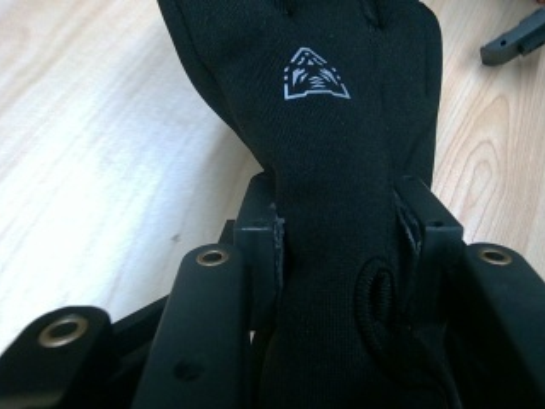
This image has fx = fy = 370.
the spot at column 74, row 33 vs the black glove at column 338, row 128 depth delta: 10.5cm
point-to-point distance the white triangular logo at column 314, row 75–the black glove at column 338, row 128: 1.7cm
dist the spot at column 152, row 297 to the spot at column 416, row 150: 11.6cm
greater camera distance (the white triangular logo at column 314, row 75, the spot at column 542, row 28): the spot at column 542, row 28
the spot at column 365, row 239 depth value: 8.2cm
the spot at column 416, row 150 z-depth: 11.3cm
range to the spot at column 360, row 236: 8.2cm
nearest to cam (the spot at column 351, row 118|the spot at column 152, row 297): the spot at column 351, row 118
